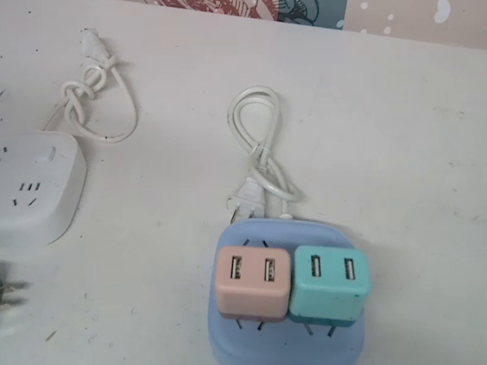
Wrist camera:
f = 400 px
Operator: Which way, right or left, should you tell someone standing behind the camera and facing the same way to turn so the plain white socket block at [11, 191] is straight ahead?
Robot: left
Operator: In a mirrored copy of this image, which would be further right, the teal charger at [330, 286] or the pink charger at [254, 283]?
Robot: the pink charger
Operator: If pixels are streamed from the bottom row upward, does the pale blue block at [284, 352] arrive before the plain white socket block at [11, 191]?
Robot: yes
Operator: When shrinking the frame from the right edge only, which survives the crop longest, the pale blue block at [284, 352] or the plain white socket block at [11, 191]?
Robot: the plain white socket block
Operator: If depth keying removed only the more distant of the plain white socket block at [11, 191] and the teal charger at [330, 286], would the teal charger at [330, 286] disappear from the picture?
Robot: no
Operator: Which way in the image should the teal charger at [330, 286] be dragged so it ends up nearer the pink charger at [254, 283], left or right?
Robot: left
